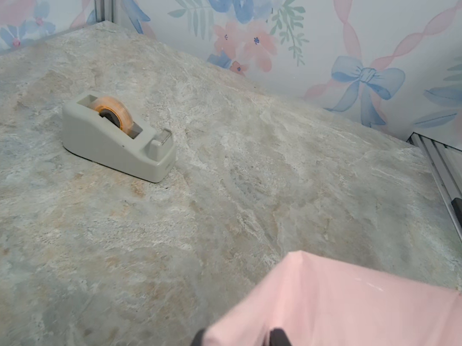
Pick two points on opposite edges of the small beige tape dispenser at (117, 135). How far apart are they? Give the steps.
Actual size ≈ 6.1 cm
Edges: (107, 165), (127, 110)
Apparent size = √((127 − 107)² + (165 − 110)²) = 59 px
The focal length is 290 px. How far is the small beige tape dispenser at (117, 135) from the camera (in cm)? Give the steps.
Depth = focal length × actual size / apparent size = 290 × 6.1 / 59 = 30.0 cm
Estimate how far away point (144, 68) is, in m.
0.509
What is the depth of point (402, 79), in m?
0.591
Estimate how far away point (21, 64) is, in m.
0.413
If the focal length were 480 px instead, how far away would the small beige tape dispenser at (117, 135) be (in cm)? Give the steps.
Depth = focal length × actual size / apparent size = 480 × 6.1 / 59 = 49.6 cm
